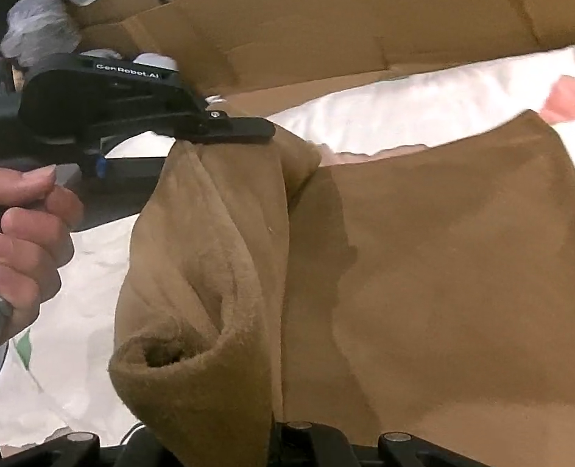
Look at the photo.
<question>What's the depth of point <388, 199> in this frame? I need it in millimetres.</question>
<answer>335 millimetres</answer>
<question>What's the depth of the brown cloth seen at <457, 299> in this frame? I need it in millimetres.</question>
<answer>253 millimetres</answer>
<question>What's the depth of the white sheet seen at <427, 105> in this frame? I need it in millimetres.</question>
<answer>432 millimetres</answer>
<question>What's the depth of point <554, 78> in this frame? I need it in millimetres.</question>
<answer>352 millimetres</answer>
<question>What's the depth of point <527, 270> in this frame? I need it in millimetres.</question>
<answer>241 millimetres</answer>
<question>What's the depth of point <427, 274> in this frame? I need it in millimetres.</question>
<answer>275 millimetres</answer>
